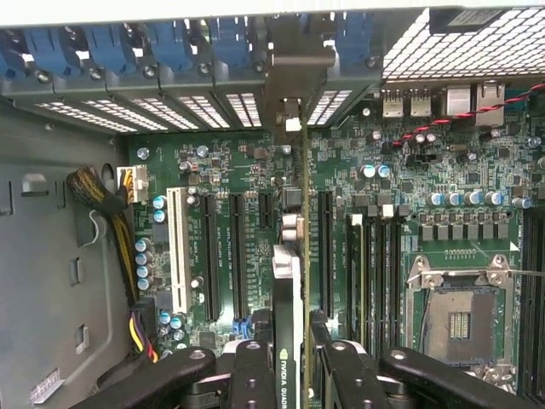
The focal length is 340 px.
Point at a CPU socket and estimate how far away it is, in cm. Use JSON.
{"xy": [460, 315], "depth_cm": 23.9}
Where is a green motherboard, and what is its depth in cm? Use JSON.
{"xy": [230, 170], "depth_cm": 23.5}
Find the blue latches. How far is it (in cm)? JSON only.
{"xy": [170, 47], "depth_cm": 10.9}
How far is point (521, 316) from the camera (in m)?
0.239
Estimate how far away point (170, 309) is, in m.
0.239
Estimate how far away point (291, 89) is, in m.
0.132
